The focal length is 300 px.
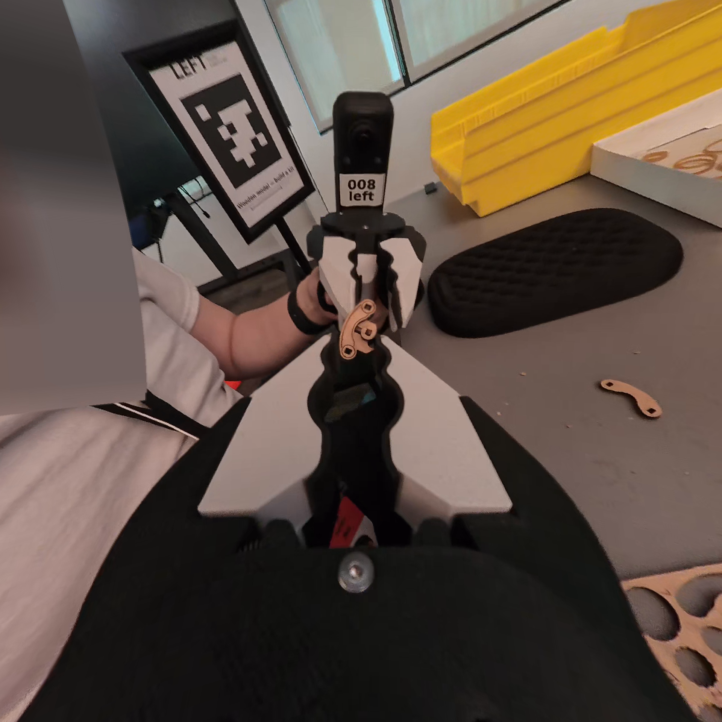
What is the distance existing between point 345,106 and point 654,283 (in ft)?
0.823

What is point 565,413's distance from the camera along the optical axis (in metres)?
0.184

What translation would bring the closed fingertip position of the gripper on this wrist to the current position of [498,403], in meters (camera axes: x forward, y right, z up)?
(0.053, 0.095, -0.042)

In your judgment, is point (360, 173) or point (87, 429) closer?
point (87, 429)

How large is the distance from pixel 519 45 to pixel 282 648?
9.924 feet

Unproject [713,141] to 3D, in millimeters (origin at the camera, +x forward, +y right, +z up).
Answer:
(308, 359, 224)

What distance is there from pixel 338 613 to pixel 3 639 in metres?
0.228

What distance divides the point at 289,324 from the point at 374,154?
238 millimetres

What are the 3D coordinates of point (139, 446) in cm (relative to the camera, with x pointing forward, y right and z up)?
(23.0, -16.9, -6.5)

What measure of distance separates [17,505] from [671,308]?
0.417 metres

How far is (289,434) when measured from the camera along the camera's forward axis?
0.081 m

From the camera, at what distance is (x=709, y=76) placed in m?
0.304

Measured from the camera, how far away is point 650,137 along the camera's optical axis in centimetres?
33.3

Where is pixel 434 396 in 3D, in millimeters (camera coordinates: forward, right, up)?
(94, 23, -11)

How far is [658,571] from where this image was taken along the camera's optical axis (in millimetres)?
125

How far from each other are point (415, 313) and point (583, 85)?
11.03 inches

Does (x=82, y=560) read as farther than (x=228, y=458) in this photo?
Yes

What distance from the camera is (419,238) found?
25.0 centimetres

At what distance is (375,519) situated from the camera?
18.4 cm

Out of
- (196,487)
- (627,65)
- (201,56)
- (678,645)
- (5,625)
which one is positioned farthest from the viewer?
(201,56)

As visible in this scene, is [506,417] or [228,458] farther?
[506,417]

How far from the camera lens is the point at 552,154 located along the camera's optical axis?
0.345 meters

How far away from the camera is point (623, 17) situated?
1.880 m

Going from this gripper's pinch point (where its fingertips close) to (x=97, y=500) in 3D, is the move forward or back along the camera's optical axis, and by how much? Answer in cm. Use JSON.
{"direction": "forward", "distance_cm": 4.2}

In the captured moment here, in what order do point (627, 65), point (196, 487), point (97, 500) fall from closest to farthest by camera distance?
point (196, 487), point (97, 500), point (627, 65)

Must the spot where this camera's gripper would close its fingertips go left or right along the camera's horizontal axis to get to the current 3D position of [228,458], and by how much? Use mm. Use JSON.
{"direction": "left", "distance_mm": 31}

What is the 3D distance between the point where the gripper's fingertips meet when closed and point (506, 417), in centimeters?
11.7
